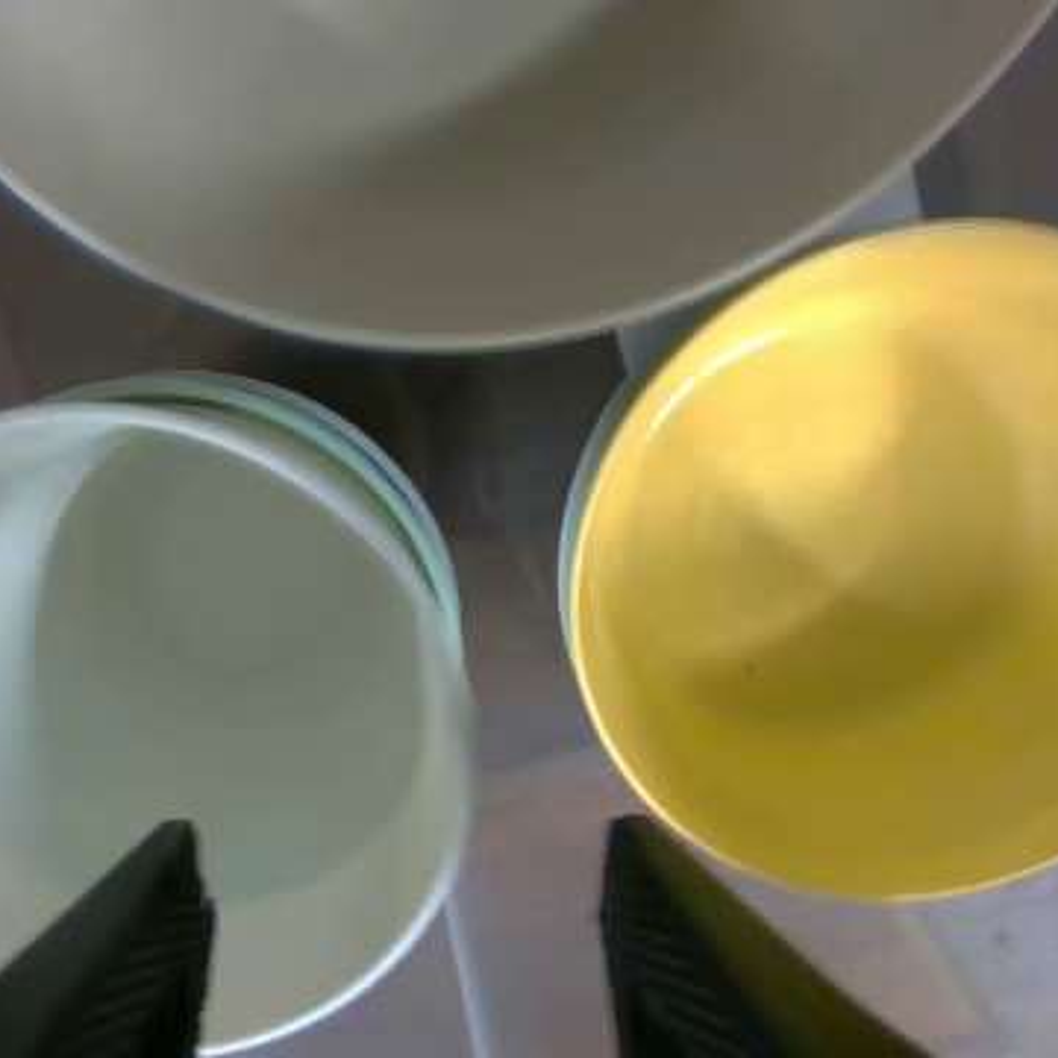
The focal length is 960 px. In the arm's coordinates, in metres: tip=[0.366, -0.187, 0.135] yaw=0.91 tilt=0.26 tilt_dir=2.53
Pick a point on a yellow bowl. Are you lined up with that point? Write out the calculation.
Yellow bowl: at (930, 568)
Where the gripper would land: (419, 553)
Offset right in the picture ≈ 0.110 m
Offset up in the picture ≈ 0.004 m
Picture right, in the arm's axes = (cos(yaw), sin(yaw)) = (cos(0.91), sin(0.91)) = (0.614, 0.790)
Picture up, in the arm's axes = (-sin(yaw), cos(yaw)) = (-0.790, 0.614)
Move = offset right × picture right + offset up × picture up = 0.110 × (0.614, 0.790) + 0.004 × (-0.790, 0.614) = (0.064, 0.089) m
Target = tip + move = (0.366, -0.187) + (0.064, 0.089) = (0.430, -0.098) m
Length of the move = √(0.064² + 0.089²) = 0.110 m
Lined up (within 0.02 m)? 0.110 ≥ 0.02, so no
